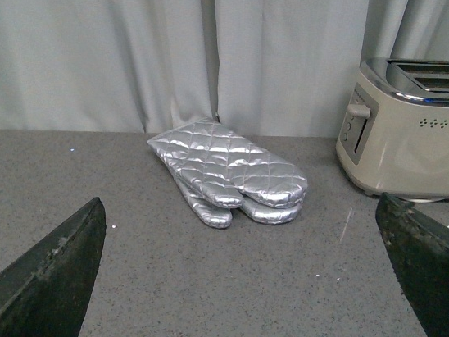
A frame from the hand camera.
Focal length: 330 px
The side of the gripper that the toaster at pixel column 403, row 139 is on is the right.
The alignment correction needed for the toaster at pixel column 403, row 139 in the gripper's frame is 11 inches right and 6 inches down.
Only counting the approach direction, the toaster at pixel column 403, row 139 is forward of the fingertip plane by 13 inches.
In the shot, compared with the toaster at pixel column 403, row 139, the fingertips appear lower.
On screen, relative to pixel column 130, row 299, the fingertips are higher.
